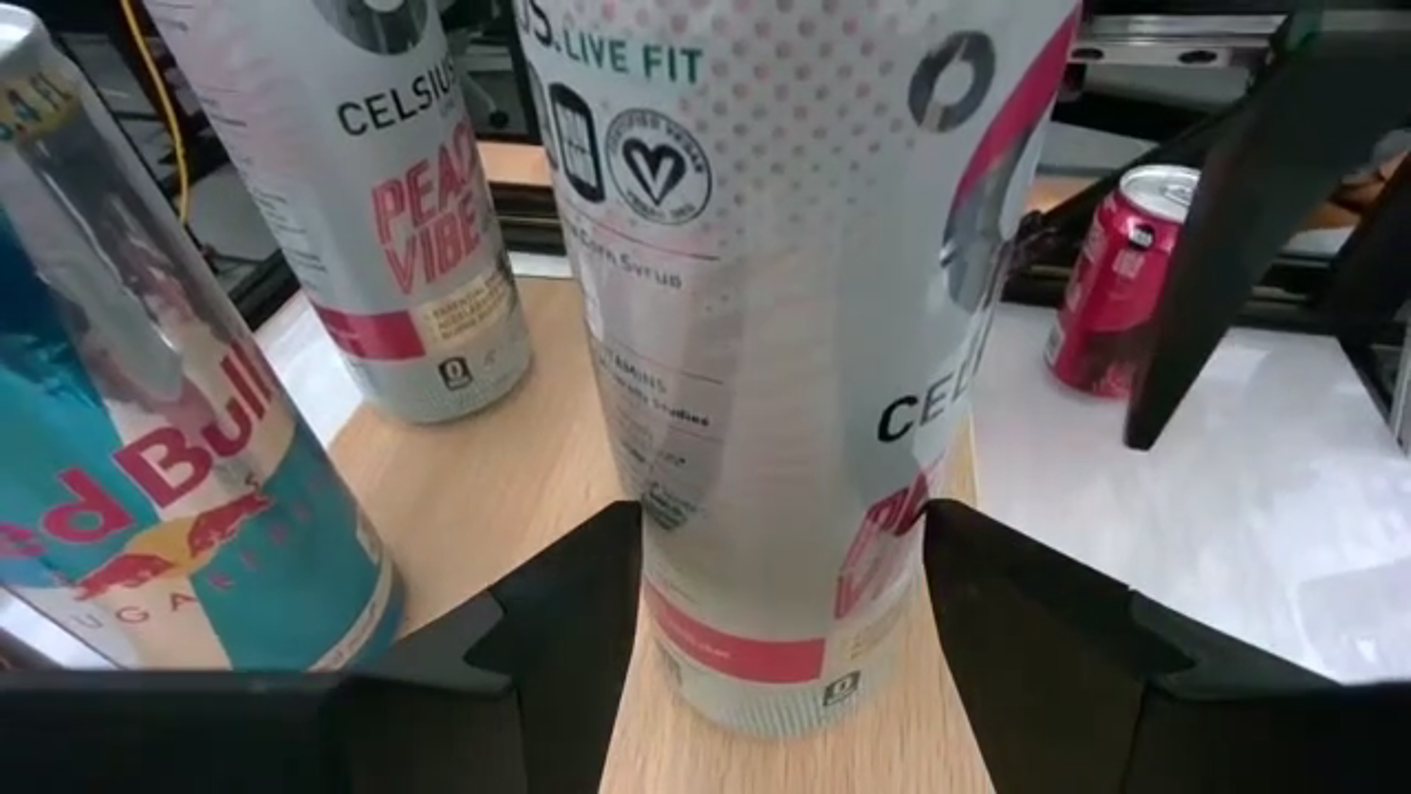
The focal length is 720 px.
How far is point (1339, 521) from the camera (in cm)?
35.5
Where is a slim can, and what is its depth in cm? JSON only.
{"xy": [320, 76], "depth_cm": 14.7}
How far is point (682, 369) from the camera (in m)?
0.080
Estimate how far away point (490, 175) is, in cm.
63.5
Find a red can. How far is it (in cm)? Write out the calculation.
Location: (1099, 342)
Endpoints: (1083, 391), (1158, 165)
Span in pixels = √((1158 - 1083)² + (391 - 165)²) = 238 px
True span ≈ 12.7 cm
Depth = focal length × true span / span in pixels = 720 × 12.7 / 238 = 38.4 cm
